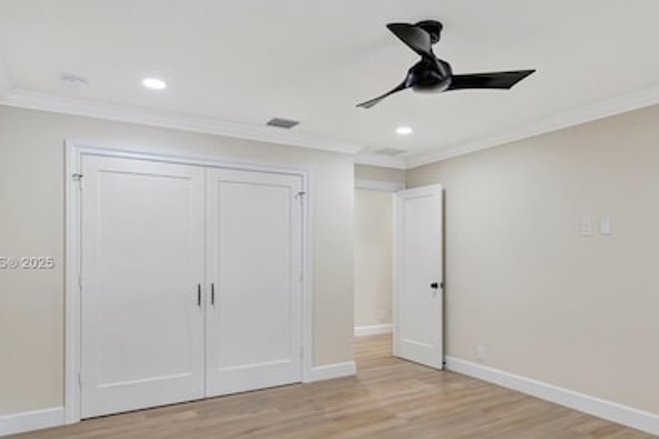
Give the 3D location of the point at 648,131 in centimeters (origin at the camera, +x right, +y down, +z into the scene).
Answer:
(245, -67, 337)

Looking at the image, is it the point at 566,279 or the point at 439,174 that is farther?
the point at 439,174

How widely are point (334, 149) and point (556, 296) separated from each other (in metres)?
2.73

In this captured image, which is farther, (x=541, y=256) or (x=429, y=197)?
(x=429, y=197)

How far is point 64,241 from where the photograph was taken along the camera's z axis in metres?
3.89

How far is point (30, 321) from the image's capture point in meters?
3.74

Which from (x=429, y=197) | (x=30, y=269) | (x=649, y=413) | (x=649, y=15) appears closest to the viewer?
(x=649, y=15)

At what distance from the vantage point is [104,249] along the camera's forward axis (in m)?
4.02

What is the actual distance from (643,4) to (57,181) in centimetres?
412

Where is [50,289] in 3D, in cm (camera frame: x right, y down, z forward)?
(-217, 58, 382)

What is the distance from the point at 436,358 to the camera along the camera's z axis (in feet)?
16.9

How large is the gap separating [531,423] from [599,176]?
2.12m

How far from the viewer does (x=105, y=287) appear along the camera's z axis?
13.1ft

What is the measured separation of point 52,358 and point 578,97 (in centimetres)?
463

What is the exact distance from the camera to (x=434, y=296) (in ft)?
17.2

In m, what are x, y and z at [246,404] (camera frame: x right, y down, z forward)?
(-0.74, 1.69, 4.10)

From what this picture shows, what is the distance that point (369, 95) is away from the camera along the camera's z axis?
3.67 m

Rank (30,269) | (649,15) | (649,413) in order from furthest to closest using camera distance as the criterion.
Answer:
(30,269), (649,413), (649,15)

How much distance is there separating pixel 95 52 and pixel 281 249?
232 cm

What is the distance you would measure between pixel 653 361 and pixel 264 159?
3.85 m

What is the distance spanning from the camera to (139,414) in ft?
12.8

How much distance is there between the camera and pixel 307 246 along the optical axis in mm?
4871
